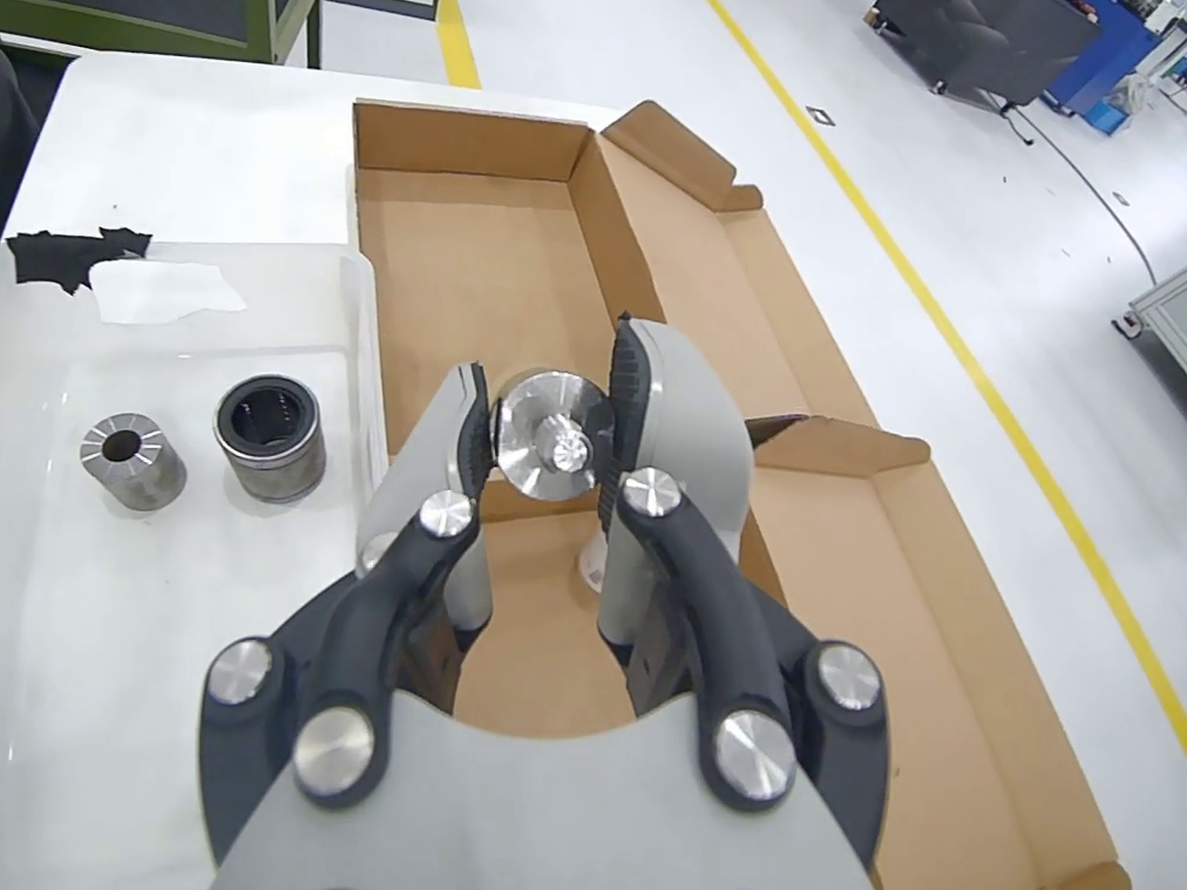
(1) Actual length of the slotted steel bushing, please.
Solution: roughly 0.059m
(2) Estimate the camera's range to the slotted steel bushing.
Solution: roughly 0.285m
